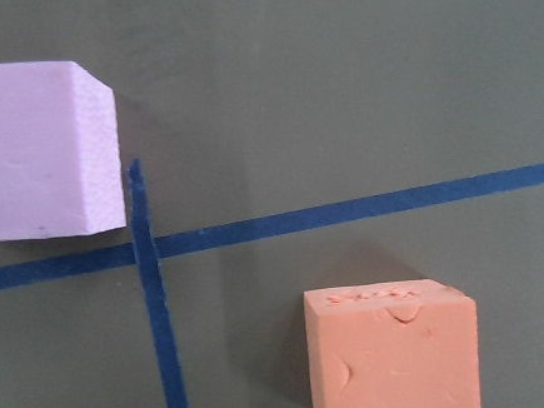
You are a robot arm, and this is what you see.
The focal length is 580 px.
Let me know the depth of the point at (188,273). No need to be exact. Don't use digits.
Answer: twenty-seven centimetres
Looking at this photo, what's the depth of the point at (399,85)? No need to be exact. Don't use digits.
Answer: twenty-seven centimetres
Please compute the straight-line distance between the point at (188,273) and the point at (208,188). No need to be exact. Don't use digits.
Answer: four centimetres
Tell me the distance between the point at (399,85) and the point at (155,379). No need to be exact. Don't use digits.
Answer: eighteen centimetres
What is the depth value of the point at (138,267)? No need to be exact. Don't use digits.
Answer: twenty-seven centimetres
